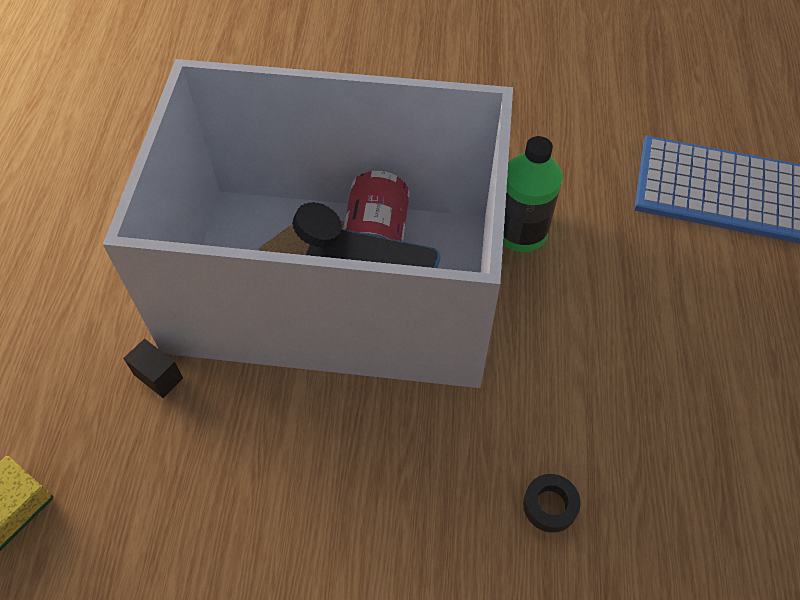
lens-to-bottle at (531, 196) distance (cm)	93.5
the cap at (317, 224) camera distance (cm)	90.0
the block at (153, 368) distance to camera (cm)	89.3
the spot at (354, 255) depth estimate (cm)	90.8
